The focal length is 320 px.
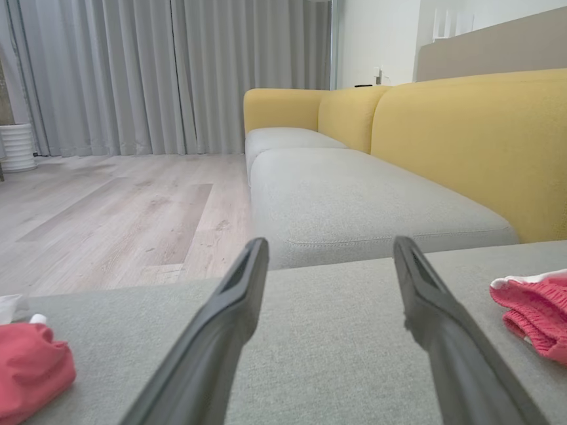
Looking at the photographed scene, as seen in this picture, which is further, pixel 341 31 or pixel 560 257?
pixel 341 31

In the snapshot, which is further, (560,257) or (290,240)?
(290,240)

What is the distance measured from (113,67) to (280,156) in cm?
269.5

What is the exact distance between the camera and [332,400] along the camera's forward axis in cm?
21.1

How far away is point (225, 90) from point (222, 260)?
2.596 meters

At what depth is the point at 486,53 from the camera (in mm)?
1169

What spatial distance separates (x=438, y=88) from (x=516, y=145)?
1.512 ft

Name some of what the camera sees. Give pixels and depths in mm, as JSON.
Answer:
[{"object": "yellow sofa backrest", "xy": [526, 143], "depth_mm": 662}, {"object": "pale wood floor", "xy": [73, 208], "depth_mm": 1855}]

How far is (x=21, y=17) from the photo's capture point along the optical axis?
3016 millimetres

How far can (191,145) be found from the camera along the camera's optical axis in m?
3.500

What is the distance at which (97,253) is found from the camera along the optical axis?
1325 mm

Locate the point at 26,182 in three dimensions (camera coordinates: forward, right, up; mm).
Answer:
(2410, -1756, 206)

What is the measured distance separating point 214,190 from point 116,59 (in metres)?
1.999

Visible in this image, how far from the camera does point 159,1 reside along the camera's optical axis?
122.13 inches

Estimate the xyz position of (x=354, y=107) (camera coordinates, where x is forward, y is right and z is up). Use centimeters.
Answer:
(179.6, 40.3, 59.9)

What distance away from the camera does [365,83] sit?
2.427 meters

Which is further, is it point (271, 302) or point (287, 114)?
point (287, 114)

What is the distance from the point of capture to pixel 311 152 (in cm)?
134.4
